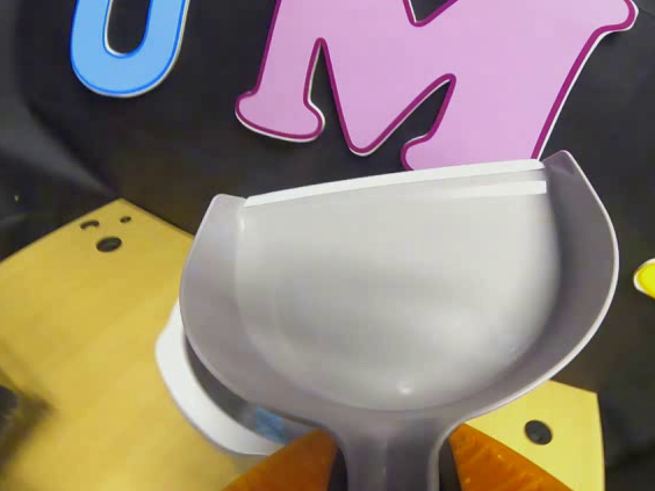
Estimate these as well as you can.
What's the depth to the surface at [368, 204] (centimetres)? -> 19.7
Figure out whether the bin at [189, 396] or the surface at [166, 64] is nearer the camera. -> bin at [189, 396]
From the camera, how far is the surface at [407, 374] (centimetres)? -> 15.6
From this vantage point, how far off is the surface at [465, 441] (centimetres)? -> 10.6
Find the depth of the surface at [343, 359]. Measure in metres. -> 0.169
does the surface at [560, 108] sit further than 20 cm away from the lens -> yes
